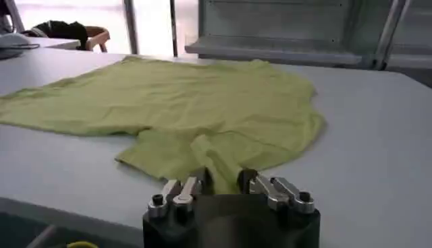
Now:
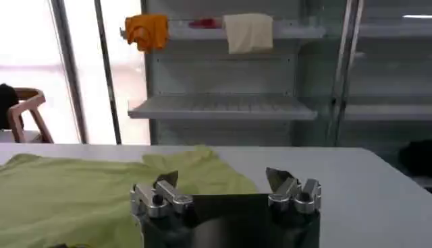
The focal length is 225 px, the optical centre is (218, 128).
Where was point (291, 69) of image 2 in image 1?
[342, 15]
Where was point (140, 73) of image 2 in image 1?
[194, 13]
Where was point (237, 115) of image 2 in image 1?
[283, 55]
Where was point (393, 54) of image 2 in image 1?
out of view
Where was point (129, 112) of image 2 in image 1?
[185, 46]
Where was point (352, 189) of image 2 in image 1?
[377, 89]
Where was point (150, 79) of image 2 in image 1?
[202, 20]
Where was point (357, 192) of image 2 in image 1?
[380, 90]
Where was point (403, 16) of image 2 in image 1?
out of view
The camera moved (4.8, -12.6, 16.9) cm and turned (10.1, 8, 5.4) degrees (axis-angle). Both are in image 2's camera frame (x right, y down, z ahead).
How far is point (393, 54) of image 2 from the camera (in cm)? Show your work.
In image 1: out of view, so can't triangulate
Depth ~ 114.4 cm
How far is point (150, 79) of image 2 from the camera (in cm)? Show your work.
In image 1: (202, 20)
Lens distortion: small
Corrected for the turn = (202, 20) rotated by (-10.1, -8, -5.4) degrees = (164, 67)
Parallax in x = 164 - 150 = 14 px
Pixels from centre = 164 - 218 = -54 px
Depth = (focal length * move right - pixels from centre * move ahead) / parallax = (225 * 4.8 - (-54) * 16.9) / 14 = (1080 - (-912.6)) / 14 = 1992.6 / 14 = 142.3 cm
